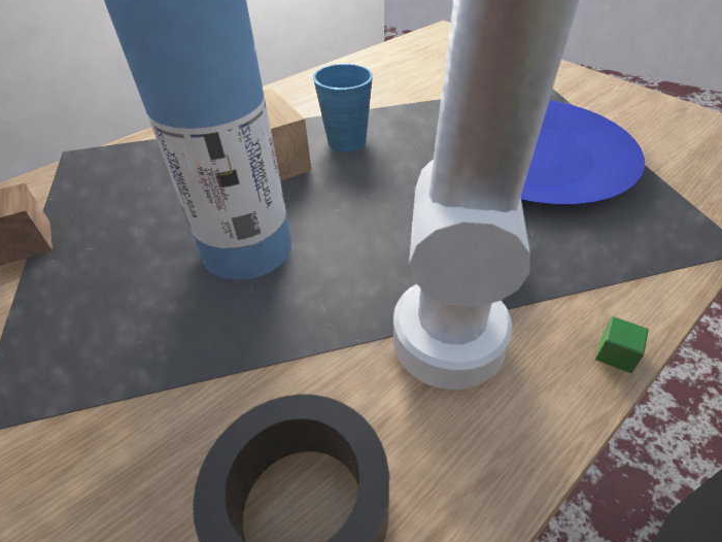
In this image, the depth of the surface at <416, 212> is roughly 299 millimeters.
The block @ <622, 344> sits 354 millimeters from the camera.
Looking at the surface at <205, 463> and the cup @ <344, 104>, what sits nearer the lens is the surface at <205, 463>.
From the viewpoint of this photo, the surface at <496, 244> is 262 millimeters away.
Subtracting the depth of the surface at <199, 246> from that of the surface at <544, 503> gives -139 millimeters.
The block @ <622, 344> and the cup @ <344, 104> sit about 381 millimeters from each other.
